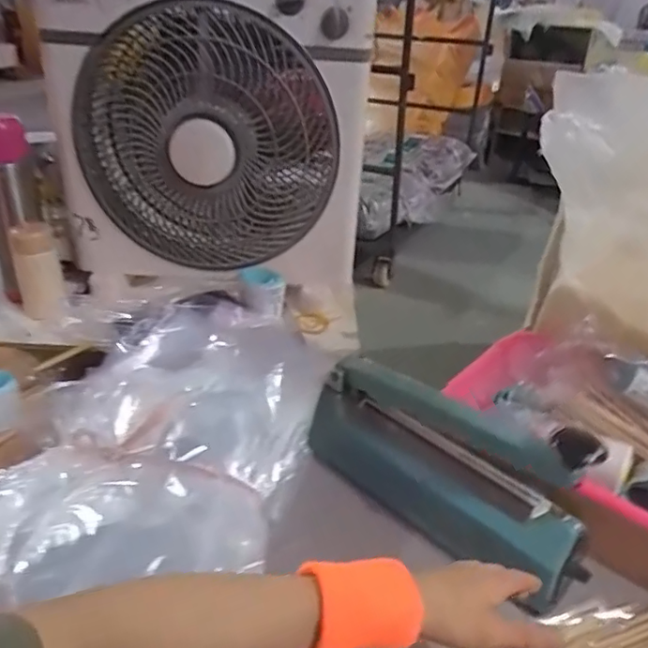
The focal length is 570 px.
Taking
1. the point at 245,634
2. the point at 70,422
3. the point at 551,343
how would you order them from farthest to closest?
the point at 551,343 > the point at 70,422 > the point at 245,634

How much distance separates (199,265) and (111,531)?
42.0 centimetres

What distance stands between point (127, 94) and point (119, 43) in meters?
0.067

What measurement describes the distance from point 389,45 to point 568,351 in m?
1.784

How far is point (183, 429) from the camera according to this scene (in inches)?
21.97

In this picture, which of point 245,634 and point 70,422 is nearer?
point 245,634

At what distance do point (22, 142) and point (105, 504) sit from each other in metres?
0.513

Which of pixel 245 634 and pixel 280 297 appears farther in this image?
pixel 280 297

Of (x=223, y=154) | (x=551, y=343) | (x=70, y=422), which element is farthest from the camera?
(x=551, y=343)

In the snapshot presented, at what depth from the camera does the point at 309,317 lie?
0.787 m

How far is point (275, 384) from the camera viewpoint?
60.3 cm

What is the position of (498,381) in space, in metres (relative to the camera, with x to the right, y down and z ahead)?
(0.237, 0.077, 0.775)

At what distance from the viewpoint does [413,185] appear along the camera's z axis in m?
2.130

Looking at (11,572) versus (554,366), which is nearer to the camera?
(11,572)

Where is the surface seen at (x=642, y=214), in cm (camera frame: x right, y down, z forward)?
(35.4, -12.2, 63.2)

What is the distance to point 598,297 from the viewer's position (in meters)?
0.706

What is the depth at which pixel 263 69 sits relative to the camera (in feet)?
2.208

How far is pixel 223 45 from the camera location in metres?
0.671

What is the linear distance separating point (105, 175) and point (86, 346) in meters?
0.239

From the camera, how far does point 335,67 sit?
0.665 meters

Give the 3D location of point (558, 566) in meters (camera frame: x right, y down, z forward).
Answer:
(0.201, 0.208, 0.492)

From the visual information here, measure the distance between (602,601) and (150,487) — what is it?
1.398 feet

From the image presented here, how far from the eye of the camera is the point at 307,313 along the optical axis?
0.789 meters
